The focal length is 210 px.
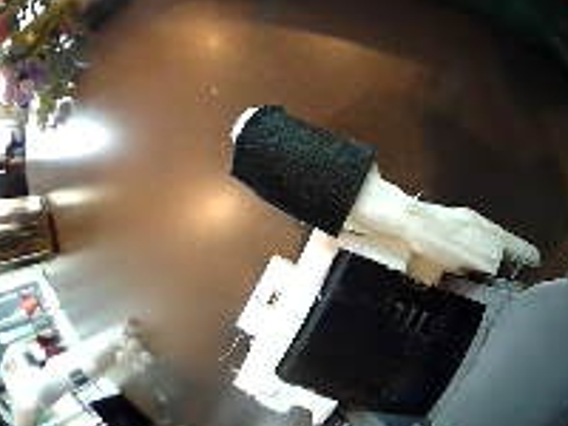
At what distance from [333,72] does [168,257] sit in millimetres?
105

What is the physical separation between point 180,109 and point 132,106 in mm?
41

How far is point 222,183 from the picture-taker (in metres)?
0.076

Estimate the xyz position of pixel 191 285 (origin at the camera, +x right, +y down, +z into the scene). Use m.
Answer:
(-0.043, 0.036, 0.097)

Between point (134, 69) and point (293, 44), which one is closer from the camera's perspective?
point (293, 44)

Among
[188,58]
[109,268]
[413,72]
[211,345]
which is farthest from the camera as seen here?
[109,268]

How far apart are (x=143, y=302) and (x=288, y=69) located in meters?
0.155

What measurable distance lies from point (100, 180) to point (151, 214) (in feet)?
0.203

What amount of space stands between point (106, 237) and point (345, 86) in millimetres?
169

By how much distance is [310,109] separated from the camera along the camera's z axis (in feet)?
0.191

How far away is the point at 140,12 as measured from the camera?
0.240 ft

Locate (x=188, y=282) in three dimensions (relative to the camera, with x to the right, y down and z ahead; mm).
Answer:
(-44, 34, 97)

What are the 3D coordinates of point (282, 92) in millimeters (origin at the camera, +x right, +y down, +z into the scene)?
(0, -37, 60)

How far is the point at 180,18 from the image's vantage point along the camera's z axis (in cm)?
6.5

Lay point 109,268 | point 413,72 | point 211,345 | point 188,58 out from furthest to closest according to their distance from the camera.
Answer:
point 109,268 → point 211,345 → point 188,58 → point 413,72

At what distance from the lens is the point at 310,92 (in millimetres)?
57

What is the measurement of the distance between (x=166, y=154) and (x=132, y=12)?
0.105 metres

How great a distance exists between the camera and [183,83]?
7.2 centimetres

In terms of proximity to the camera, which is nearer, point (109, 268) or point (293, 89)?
point (293, 89)

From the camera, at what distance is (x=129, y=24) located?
7.8cm

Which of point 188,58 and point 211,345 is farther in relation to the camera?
point 211,345

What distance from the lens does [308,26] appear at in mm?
51

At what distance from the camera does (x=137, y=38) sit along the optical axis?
0.077 m
